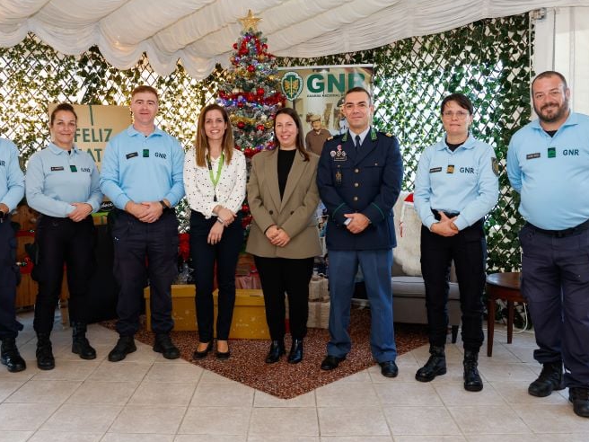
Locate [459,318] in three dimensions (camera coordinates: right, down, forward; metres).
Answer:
(1.13, 0.67, 4.07)

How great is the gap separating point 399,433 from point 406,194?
2.68 meters

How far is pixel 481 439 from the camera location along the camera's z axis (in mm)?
2689

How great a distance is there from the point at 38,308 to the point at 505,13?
3858mm

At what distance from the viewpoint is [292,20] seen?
5.14m

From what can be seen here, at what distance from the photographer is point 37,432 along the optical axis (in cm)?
271

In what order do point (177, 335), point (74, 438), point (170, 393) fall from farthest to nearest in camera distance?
point (177, 335) > point (170, 393) > point (74, 438)

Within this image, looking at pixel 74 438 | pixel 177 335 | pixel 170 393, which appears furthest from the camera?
pixel 177 335

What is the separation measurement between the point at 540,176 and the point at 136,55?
14.4ft

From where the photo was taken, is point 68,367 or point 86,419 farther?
point 68,367

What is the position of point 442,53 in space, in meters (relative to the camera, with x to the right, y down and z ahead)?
(1.25, -1.42, 4.96)

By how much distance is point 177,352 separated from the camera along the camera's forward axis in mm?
3769

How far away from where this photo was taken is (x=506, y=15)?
433cm

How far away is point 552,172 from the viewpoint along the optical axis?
9.82 feet

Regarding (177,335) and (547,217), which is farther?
(177,335)

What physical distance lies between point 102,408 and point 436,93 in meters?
3.64

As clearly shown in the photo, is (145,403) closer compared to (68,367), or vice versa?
(145,403)

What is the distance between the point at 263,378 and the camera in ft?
11.1

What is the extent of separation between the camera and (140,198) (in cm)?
359

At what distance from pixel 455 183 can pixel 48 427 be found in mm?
2448

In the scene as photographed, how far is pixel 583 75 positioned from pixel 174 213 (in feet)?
9.76

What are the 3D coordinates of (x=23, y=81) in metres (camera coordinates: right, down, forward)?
(-2.53, -1.31, 5.29)

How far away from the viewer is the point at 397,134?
214 inches
